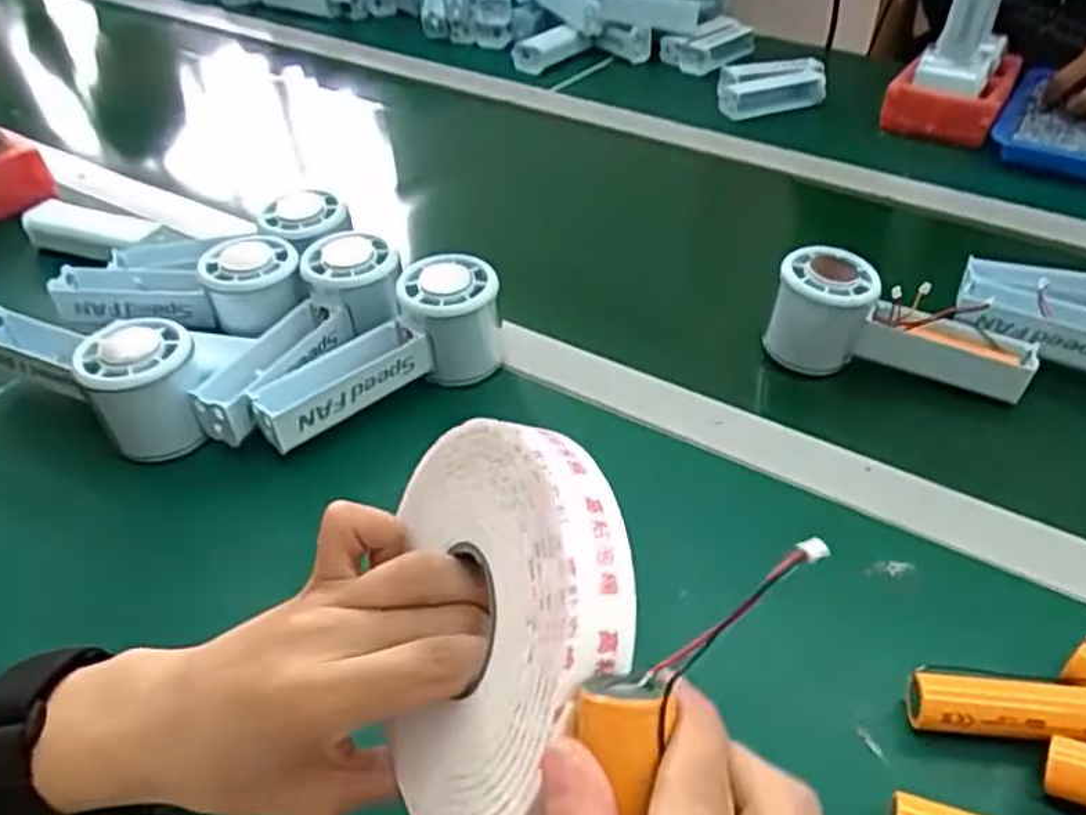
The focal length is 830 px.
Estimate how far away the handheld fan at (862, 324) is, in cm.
49.4
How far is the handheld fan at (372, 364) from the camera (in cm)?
46.2
